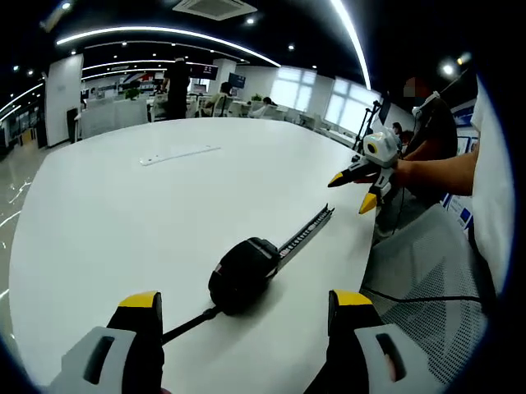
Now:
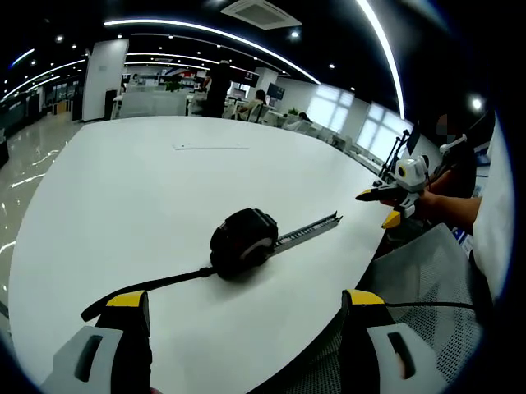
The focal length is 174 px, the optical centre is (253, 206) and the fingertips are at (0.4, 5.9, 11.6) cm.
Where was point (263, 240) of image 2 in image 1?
[268, 274]
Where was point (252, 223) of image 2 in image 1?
[253, 259]
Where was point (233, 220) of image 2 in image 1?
[226, 260]
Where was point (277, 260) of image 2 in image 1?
[280, 278]
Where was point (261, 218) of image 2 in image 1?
[261, 251]
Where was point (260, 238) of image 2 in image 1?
[265, 274]
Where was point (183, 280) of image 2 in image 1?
[189, 328]
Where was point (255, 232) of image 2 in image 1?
[256, 267]
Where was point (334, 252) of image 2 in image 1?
[334, 250]
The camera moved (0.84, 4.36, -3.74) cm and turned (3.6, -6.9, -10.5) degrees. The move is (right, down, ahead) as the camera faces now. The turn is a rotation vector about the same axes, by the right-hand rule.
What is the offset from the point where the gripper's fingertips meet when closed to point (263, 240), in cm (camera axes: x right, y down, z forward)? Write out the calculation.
Match in image 1: (268, 274)
Lens distortion: too large to triangulate
Depth ≈ 19.2 cm
Right of the camera = (x - centre x) · depth / focal length = (263 - 253) · 19.2 / 174 = 1.1 cm
Down from the camera = (y - centre y) · depth / focal length = (240 - 206) · 19.2 / 174 = 3.8 cm
Offset = (right, down, depth) - fingertips = (1.1, 3.8, 19.2) - (0.4, 5.9, 11.6) = (0.7, -2.1, 7.6) cm
Between the fingers? no
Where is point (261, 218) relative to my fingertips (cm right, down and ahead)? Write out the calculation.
Match in image 1: (261, 251)
Lens distortion: small
With the camera's turn undone = (261, 251) rotated by (-3.6, 6.9, 10.5) degrees = (273, 266)
Shift in y = 266 - 218 = 48 px
Pixels from centre = 266 - 206 = 60 px
Depth = (focal length · move down - pixels from centre · move ahead) / shift = (174 · 4.36 - 60 · (-3.74)) / 48 = (758.64 - (-224.4)) / 48 = 983.04 / 48 = 20.5 cm
Right of the camera = (x - centre x) · depth / focal length = (261 - 253) · 20.5 / 174 = 0.9 cm
Down from the camera = (y - centre y) · depth / focal length = (218 - 206) · 20.5 / 174 = 1.4 cm
Offset = (right, down, depth) - fingertips = (0.9, 1.4, 20.5) - (0.4, 5.9, 11.6) = (0.5, -4.5, 8.9) cm
Between the fingers? no
